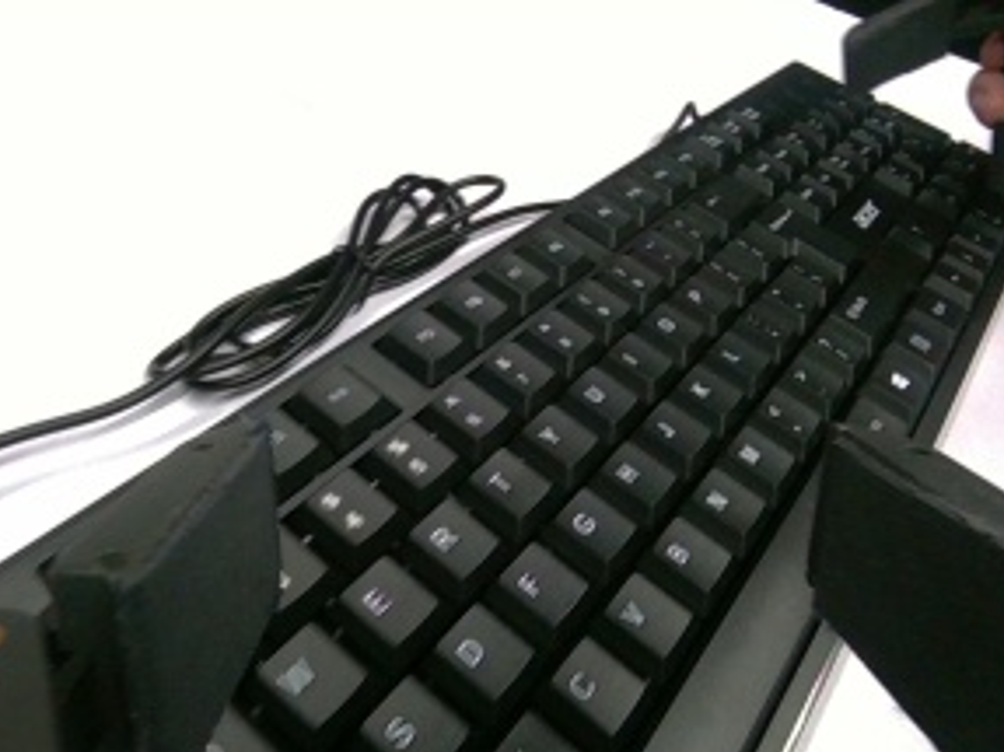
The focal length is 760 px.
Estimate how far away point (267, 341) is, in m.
0.189
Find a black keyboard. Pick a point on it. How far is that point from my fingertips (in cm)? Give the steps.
Where the fingertips would meet: at (543, 469), depth ≈ 11.4 cm
Black keyboard: at (547, 645), depth ≈ 14.2 cm
Ahead = object depth - fingertip depth = 14.2 - 11.4 = 2.8 cm
Right of the fingertips ≈ 0.3 cm
Down from the fingertips ≈ 3.5 cm
Total distance = √(ahead² + right² + down²) = √(2.8² + 0.3² + 3.5²) = 4.5 cm
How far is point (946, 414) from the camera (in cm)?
21.4
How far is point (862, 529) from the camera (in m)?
0.086
